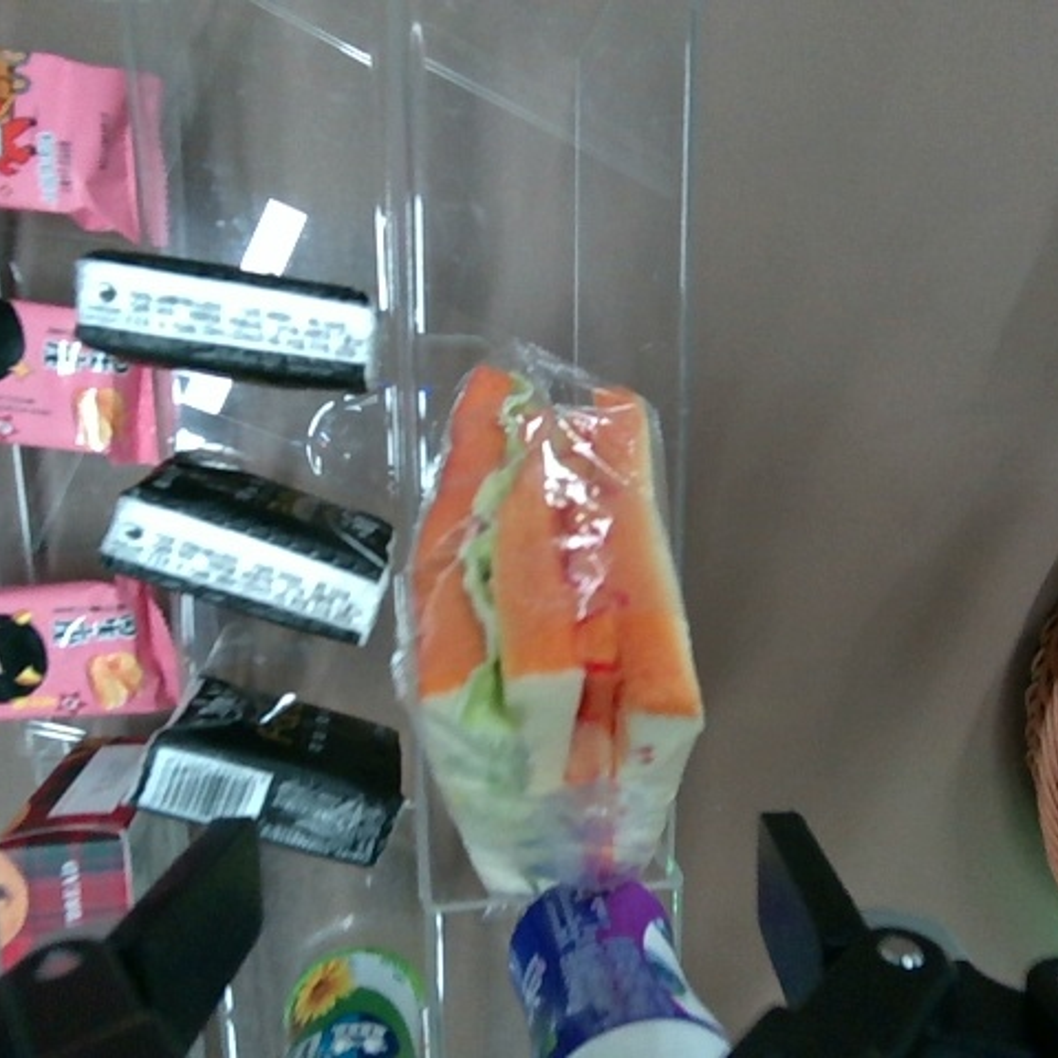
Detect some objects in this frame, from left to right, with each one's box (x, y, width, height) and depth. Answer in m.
1. black snack package: [75, 251, 302, 141]; 0.215 m
2. black snack package: [99, 456, 293, 188]; 0.233 m
3. black snack package: [134, 677, 269, 189]; 0.246 m
4. wrapped sandwich: [403, 364, 300, 529]; 0.132 m
5. purple bottle: [509, 882, 221, 176]; 0.214 m

